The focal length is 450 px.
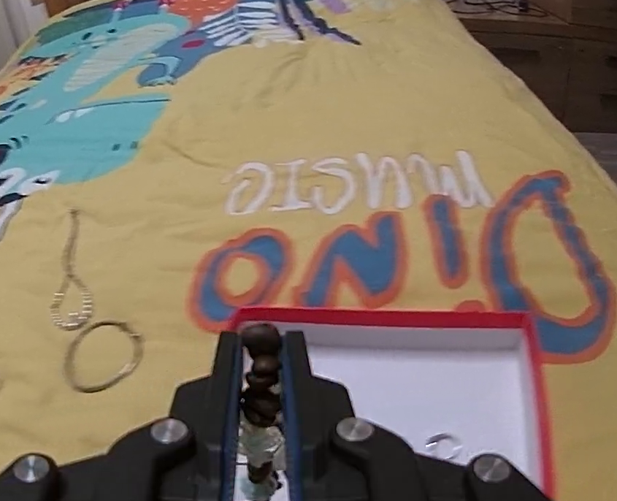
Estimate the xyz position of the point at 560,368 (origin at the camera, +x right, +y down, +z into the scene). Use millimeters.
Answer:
(183, 86, 279)

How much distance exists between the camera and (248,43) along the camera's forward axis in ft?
2.93

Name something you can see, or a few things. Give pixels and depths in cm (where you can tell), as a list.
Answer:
- beaded bracelet (260, 377)
- tray (535, 392): 24.2 cm

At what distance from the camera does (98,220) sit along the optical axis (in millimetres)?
454

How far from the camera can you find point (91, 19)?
1209 mm

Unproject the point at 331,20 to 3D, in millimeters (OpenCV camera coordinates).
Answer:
(67, -567, 1007)

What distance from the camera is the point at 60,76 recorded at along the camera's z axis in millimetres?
928

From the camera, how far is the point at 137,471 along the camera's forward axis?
6.5cm

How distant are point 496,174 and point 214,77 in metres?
0.53

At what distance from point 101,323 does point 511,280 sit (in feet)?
1.12

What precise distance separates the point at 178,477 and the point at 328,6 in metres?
1.22

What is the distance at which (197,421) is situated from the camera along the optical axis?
0.272 feet

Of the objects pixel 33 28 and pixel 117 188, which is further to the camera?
pixel 33 28

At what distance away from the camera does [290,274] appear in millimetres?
372

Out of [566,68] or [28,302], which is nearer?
[28,302]

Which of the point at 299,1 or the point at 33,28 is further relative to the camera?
the point at 33,28

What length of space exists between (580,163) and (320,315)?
0.40 m

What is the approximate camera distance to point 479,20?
4.088ft
